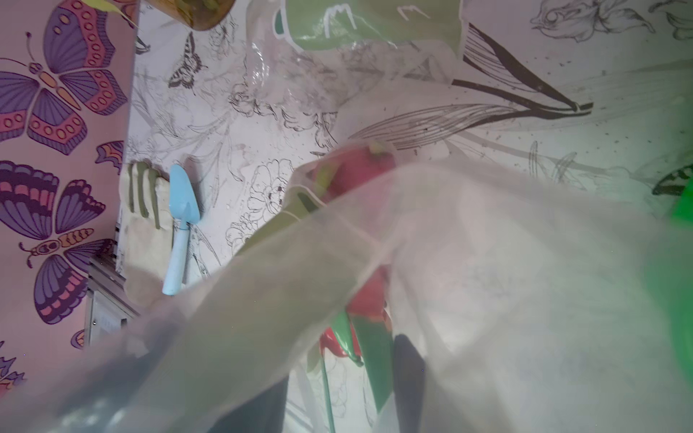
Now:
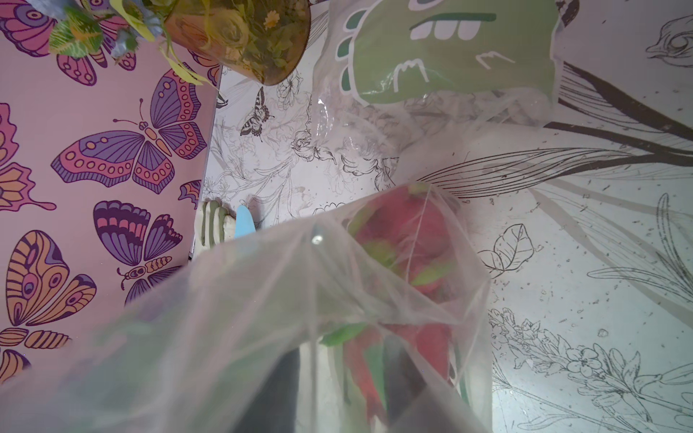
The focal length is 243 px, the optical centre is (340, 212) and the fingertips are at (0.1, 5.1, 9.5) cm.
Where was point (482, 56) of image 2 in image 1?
[403, 9]
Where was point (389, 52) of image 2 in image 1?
out of view
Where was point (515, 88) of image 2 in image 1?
[428, 41]
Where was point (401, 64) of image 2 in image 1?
[330, 8]
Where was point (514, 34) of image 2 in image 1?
out of view
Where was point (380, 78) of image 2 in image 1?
[312, 22]
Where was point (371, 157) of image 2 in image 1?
[311, 112]
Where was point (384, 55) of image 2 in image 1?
out of view
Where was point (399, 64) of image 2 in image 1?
[328, 7]
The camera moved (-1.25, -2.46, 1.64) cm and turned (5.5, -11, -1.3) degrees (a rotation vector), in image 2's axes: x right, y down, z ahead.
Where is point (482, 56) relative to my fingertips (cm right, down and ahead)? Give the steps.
Same point in image 1: (403, 9)
Lens distortion: small
Without the rotation = (403, 9) rotated by (-5.5, 11, 1.3) degrees = (454, 35)
Disparity in x = 454 − 482 = -28 px
Pixels from centre = 454 − 340 = 114 px
Depth = (focal length × move right − pixels from centre × move ahead) ÷ disparity = (243 × (-1.25) − 114 × 1.64) ÷ (-28) = (-303.75 − 186.96) ÷ (-28) = -490.71 ÷ (-28) = 17.5 cm
Right of the camera ≈ 10.3 cm
Down from the camera ≈ -10.5 cm
Offset = (right, down, depth) − fingertips = (10.3, -10.5, 17.5) − (0.1, 5.1, 9.5) = (10.2, -15.6, 8.0) cm
Is that point where the fingertips would close? no
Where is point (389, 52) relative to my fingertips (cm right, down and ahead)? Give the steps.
Same point in image 1: out of view, so can't triangulate
Depth by eye ≈ 19.0 cm
Right of the camera ≈ 3.9 cm
Down from the camera ≈ -11.7 cm
Offset = (right, down, depth) − fingertips = (3.9, -11.7, 19.0) − (0.1, 5.1, 9.5) = (3.8, -16.8, 9.5) cm
Is that point where the fingertips would close? no
